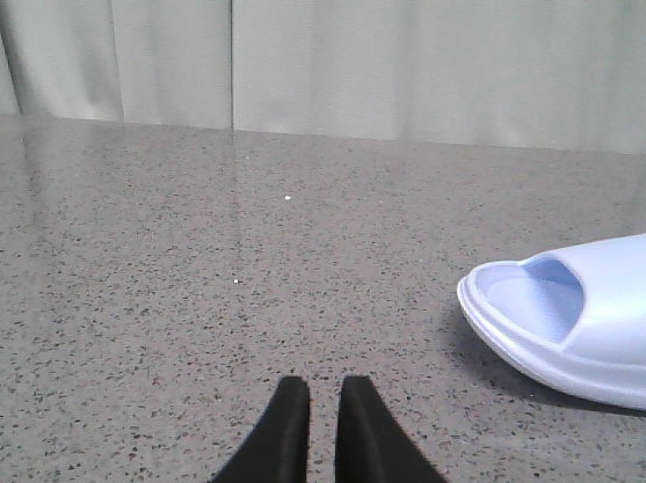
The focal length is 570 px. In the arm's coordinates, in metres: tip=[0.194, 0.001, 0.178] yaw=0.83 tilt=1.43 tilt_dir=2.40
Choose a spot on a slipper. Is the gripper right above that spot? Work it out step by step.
Slipper: at (604, 320)
Where the gripper would land: below the picture
Error right in the picture ≈ 0.115 m
Error up in the picture ≈ 0.102 m
Picture right, in the arm's axes = (cos(yaw), sin(yaw)) = (cos(0.83), sin(0.83)) = (0.675, 0.738)
Picture up, in the arm's axes = (-sin(yaw), cos(yaw)) = (-0.738, 0.675)
Move = error right · picture right + error up · picture up = 0.115 · (0.675, 0.738) + 0.102 · (-0.738, 0.675) = (0.002, 0.154) m
Goal = tip + move = (0.194, 0.001) + (0.002, 0.154) = (0.196, 0.155) m
Distance to move = √(0.002² + 0.154²) = 0.154 m
Lined up (within 0.02 m)? 0.154 ≥ 0.02, so no
